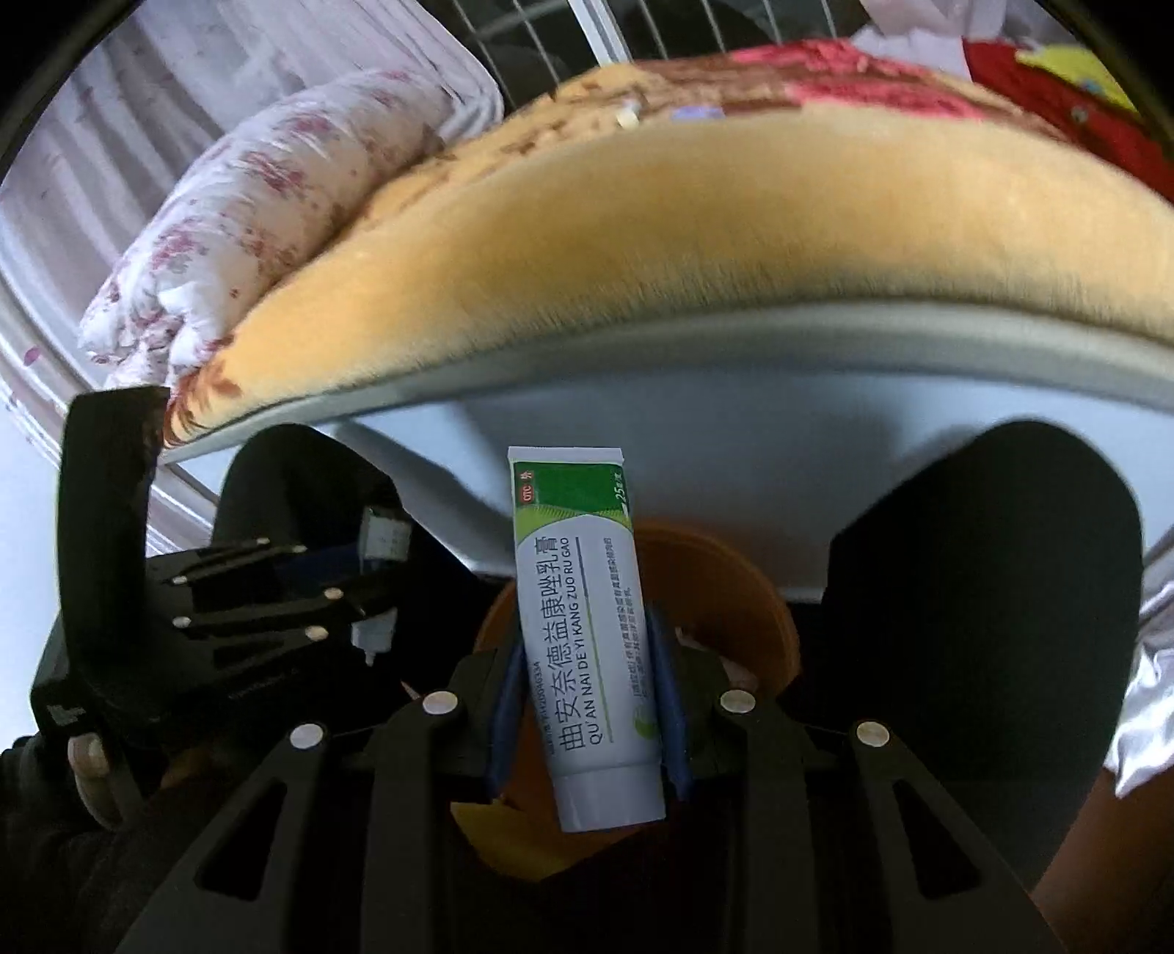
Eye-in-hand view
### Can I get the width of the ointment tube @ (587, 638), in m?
Just about 0.030 m.

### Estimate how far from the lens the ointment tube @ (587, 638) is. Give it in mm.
Close to 105 mm.

